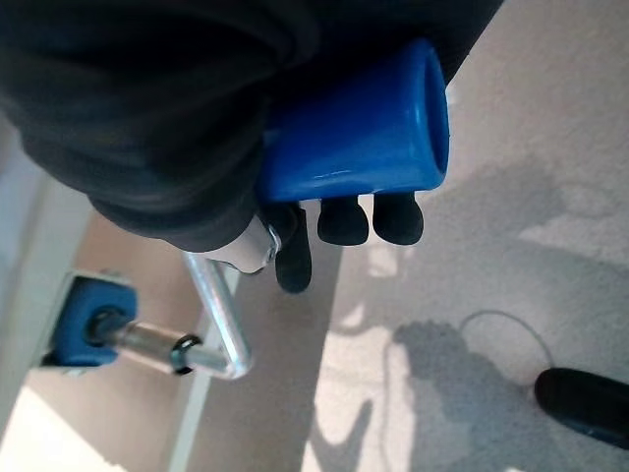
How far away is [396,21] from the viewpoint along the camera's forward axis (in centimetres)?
6.7

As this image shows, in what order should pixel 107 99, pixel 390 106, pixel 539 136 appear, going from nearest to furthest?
pixel 107 99 → pixel 390 106 → pixel 539 136

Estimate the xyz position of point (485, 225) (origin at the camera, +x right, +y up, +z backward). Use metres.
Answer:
(0.304, 0.041, -0.508)

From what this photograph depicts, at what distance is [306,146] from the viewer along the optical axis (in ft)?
0.271

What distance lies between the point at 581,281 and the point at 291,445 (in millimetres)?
518

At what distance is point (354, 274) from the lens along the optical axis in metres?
0.584

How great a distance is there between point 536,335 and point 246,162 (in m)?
0.525

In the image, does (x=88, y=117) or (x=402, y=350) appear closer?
(x=88, y=117)

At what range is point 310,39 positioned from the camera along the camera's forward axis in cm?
5.4

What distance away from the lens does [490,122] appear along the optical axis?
55.1cm

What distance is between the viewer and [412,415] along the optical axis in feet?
1.570

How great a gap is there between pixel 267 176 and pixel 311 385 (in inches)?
21.26

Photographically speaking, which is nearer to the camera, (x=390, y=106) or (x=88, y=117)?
(x=88, y=117)

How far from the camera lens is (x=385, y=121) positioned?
71 mm

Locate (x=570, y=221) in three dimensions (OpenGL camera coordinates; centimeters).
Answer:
(39.9, 4.3, -45.4)

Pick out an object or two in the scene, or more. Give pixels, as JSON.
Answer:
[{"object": "blue fitting", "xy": [84, 324]}]

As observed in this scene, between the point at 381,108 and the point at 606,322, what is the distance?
0.534 metres

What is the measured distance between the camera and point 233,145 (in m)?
0.063
